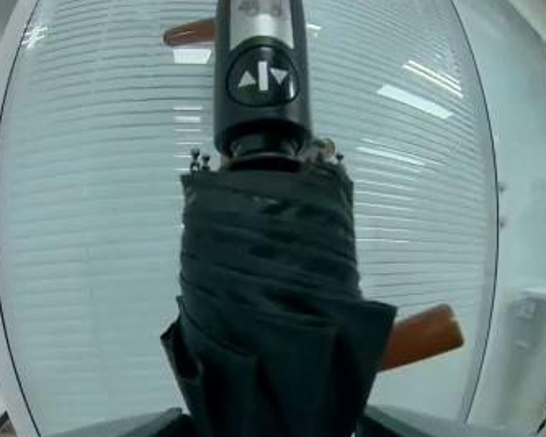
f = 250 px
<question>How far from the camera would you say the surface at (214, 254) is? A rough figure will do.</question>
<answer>roughly 3 inches</answer>
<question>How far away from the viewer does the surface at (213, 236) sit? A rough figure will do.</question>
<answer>roughly 3 inches</answer>
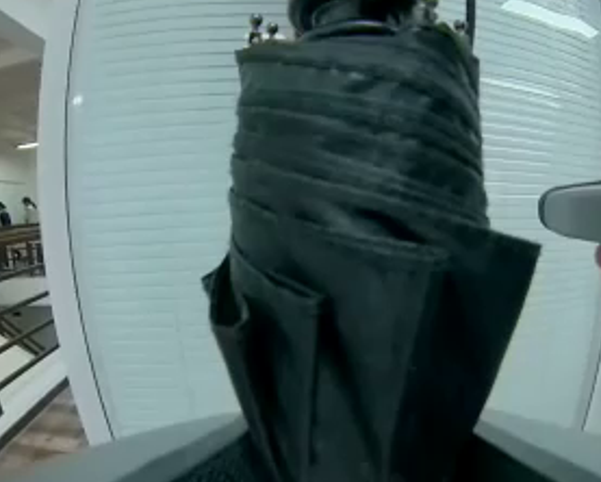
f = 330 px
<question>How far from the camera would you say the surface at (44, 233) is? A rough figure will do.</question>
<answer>roughly 18 inches</answer>
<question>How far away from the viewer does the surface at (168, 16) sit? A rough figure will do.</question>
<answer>roughly 18 inches</answer>
